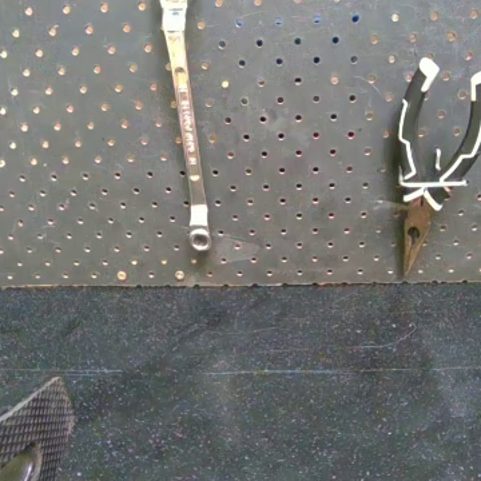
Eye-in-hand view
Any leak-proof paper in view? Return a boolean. false
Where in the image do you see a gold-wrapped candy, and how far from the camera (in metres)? I don't see the gold-wrapped candy anywhere in the frame.
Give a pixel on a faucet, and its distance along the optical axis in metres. I can't find the faucet in this picture.
